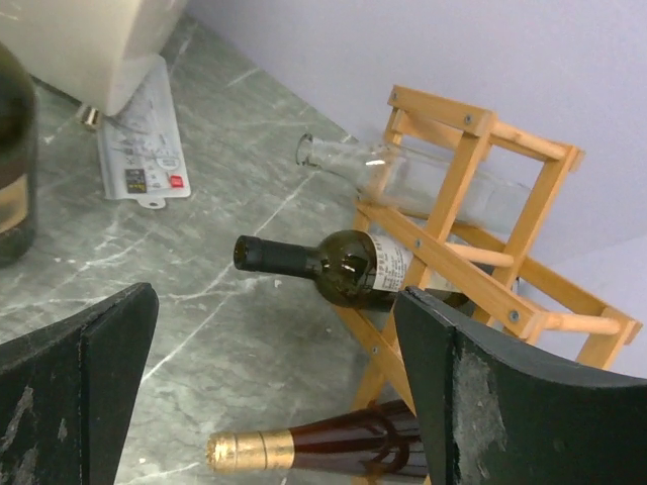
Say the depth of the point at [86, 347]. (Unit: centimeters) Round it. Format: JSON

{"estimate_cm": 10}

From the camera, how far is the point at [477, 138], in centimeters? Round it. Format: JSON

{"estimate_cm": 34}

how far away is the point at [316, 111] from the point at [148, 176]
(Unit: centimeters) Round it. Format: JSON

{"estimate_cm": 26}

From this vantage point, how far off is the point at [126, 316], in centimeters? Round it. Format: JSON

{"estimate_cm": 12}

How far does the camera sit from the point at [556, 230], in centimeters? Round it. Format: JSON

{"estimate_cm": 65}

Estimate the distance from the camera to the point at [426, 382]. (Unit: centimeters) Round it. Format: JSON

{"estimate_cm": 12}

